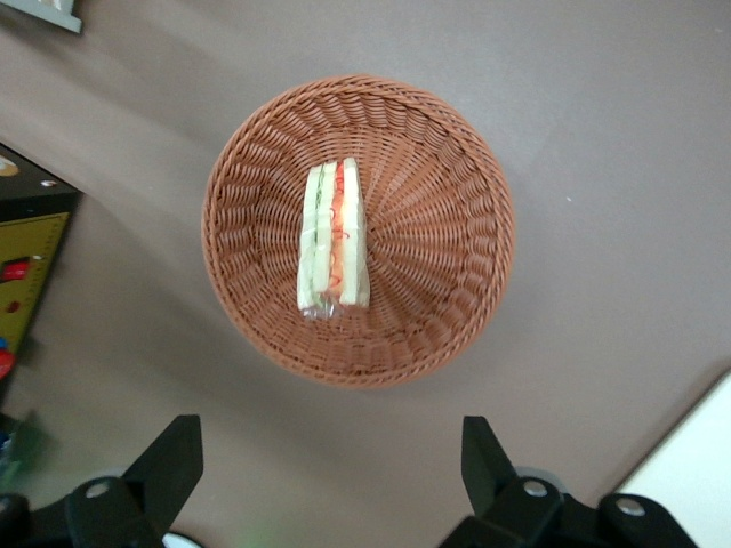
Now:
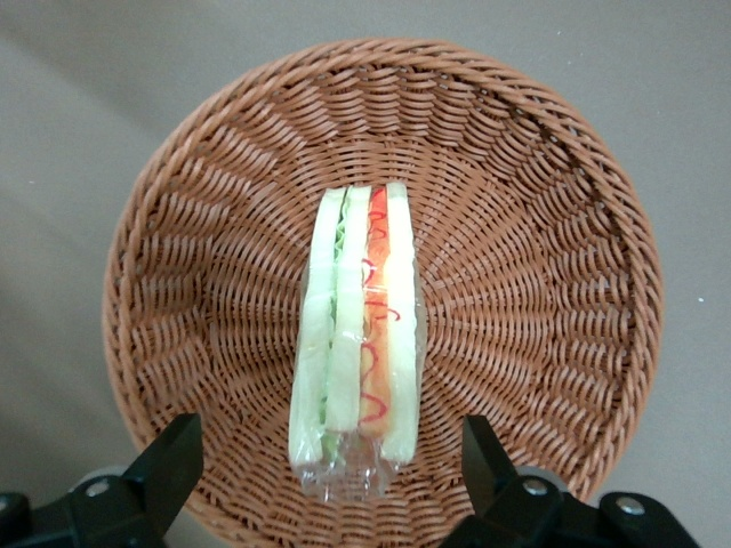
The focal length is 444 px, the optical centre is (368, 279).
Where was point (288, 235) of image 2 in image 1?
[295, 197]
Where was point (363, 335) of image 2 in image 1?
[330, 247]
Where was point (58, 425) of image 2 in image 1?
[191, 323]
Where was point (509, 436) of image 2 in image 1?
[447, 300]
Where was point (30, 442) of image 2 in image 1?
[178, 334]
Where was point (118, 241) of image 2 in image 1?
[204, 216]
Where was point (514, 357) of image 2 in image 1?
[442, 252]
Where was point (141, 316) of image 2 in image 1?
[223, 255]
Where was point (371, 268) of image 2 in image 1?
[334, 212]
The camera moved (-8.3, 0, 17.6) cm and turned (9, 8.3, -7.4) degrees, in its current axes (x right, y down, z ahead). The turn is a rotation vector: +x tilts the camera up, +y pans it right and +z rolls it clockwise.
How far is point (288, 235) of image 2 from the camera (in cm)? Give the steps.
Same point in image 1: (295, 197)
Lens distortion: small
Without the rotation = (295, 197) rotated by (-9, -8.3, 7.4) degrees = (236, 253)
Shift in x = 236 - 288 = -52 px
Pixels from centre = 236 - 368 = -132 px
Depth = (focal length * move right - pixels from centre * move ahead) / shift = (444 * (-8.3) - (-132) * 17.6) / (-52) = (-3685.2 - (-2323.2)) / (-52) = -1362 / (-52) = 26.2 cm
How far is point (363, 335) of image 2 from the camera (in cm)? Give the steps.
Same point in image 1: (330, 247)
Lens distortion: small
Without the rotation = (330, 247) rotated by (-9, -8.3, 7.4) degrees = (264, 308)
Shift in x = 264 - 363 = -99 px
Pixels from centre = 264 - 368 = -104 px
Depth = (focal length * move right - pixels from centre * move ahead) / shift = (444 * (-8.3) - (-104) * 17.6) / (-99) = (-3685.2 - (-1830.4)) / (-99) = -1854.8 / (-99) = 18.7 cm
